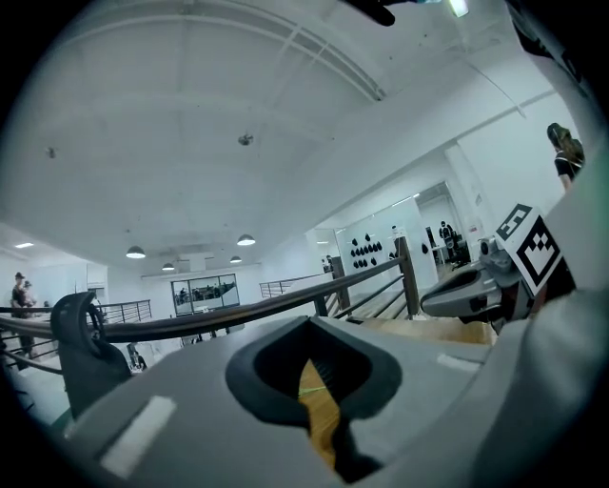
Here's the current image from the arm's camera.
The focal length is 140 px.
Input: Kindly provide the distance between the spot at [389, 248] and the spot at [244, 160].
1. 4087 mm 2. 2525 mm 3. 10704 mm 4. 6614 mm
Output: 1
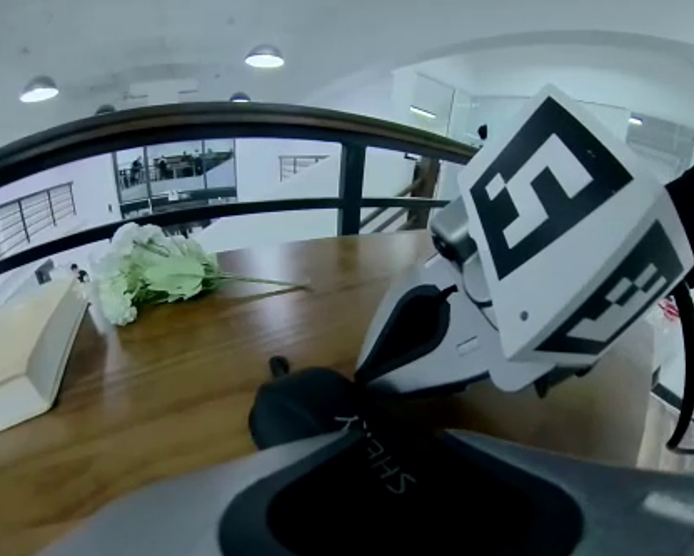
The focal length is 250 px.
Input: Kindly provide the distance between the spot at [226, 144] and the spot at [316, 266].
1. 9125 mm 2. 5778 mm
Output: 2
